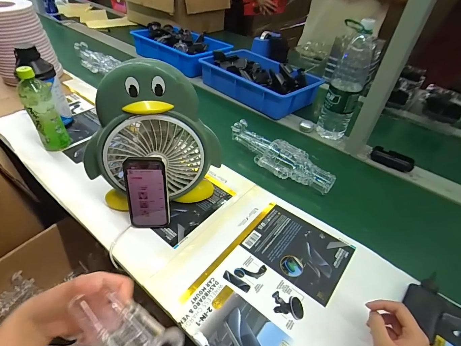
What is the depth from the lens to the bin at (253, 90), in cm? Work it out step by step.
Edges: (199, 60), (312, 103)
Physical span across the view ≈ 46.1 cm
Apparent span = √((312 − 199)² + (103 − 60)²) = 121 px
Focal length ≈ 270 px
Distance from the camera = focal length × physical span / apparent span = 270 × 46.1 / 121 = 102.9 cm
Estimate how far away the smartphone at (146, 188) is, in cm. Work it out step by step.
Edges: (142, 157), (150, 227)
Physical span across the view ≈ 13.6 cm
Apparent span = √((150 − 142)² + (227 − 157)²) = 70 px
Distance from the camera = focal length × physical span / apparent span = 270 × 13.6 / 70 = 52.5 cm
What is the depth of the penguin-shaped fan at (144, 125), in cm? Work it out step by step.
Edges: (127, 60), (127, 210)
Physical span across the view ≈ 28.7 cm
Apparent span = 210 − 60 = 150 px
Distance from the camera = focal length × physical span / apparent span = 270 × 28.7 / 150 = 51.7 cm
